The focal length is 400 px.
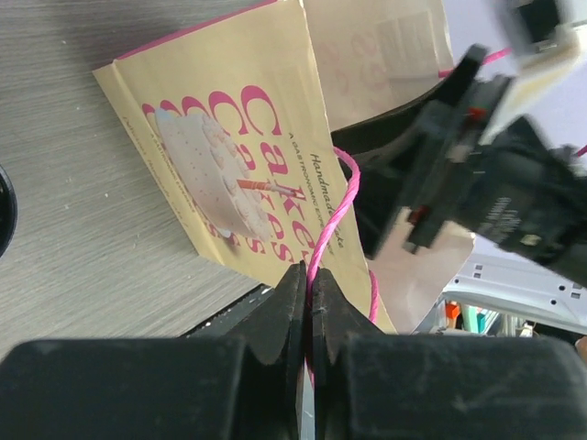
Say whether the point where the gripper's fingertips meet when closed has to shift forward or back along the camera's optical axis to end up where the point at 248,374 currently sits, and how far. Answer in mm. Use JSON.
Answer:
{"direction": "back", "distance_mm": 109}

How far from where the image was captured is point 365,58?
0.930ft

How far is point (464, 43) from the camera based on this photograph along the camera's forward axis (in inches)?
26.95

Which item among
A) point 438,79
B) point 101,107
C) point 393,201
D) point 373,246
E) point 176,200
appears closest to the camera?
point 393,201

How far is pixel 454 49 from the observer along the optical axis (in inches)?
27.51

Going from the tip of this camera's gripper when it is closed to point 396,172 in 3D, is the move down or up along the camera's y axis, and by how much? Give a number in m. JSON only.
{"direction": "up", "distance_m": 0.043}

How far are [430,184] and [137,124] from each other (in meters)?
0.270

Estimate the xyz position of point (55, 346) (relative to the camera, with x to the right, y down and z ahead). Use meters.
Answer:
(-0.020, 0.011, 0.035)

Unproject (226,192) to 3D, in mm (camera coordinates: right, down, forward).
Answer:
(-52, -21, 311)

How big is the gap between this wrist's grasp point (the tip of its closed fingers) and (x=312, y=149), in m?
0.083

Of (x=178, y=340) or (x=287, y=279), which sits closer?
(x=178, y=340)

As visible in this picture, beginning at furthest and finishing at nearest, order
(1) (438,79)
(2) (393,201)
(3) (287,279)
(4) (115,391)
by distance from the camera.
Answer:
(1) (438,79) > (2) (393,201) > (3) (287,279) > (4) (115,391)

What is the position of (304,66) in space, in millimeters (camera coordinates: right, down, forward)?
(5, -70, 180)

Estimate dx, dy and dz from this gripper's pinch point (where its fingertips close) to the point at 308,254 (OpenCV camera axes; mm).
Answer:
(6, 5, 126)

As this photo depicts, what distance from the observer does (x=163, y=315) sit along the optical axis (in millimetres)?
428

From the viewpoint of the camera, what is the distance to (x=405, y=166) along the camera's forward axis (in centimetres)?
19.9

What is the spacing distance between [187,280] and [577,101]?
649mm

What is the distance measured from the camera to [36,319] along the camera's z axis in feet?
1.135

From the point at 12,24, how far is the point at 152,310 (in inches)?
10.85

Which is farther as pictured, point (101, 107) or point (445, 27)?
point (101, 107)

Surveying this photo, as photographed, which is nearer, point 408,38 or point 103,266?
point 408,38

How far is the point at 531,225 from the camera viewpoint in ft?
0.634

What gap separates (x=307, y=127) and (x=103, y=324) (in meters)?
0.302

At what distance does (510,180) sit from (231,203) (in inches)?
7.89

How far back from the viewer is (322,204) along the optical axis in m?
0.232

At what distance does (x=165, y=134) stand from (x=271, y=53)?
163 millimetres

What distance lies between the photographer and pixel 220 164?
291mm
